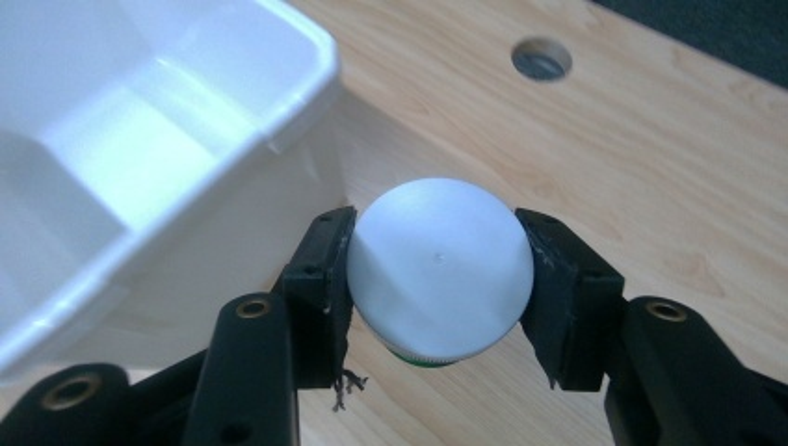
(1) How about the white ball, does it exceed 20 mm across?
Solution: yep
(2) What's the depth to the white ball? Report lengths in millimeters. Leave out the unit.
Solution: 88
